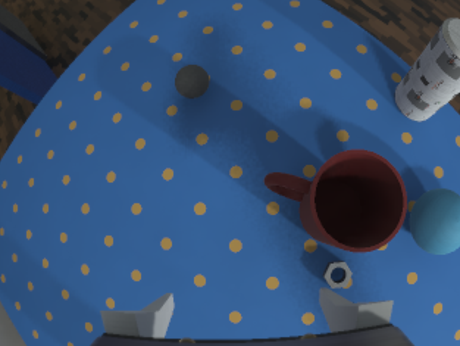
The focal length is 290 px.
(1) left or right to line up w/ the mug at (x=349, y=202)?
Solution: Right
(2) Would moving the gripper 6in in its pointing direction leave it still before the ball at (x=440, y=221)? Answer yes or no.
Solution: No
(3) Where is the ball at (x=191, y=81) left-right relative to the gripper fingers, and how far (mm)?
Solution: 56mm left
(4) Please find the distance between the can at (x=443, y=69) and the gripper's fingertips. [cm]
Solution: 24cm
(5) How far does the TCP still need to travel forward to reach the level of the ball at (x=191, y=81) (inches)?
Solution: 7in
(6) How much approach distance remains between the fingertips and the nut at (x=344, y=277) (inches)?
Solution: 6in
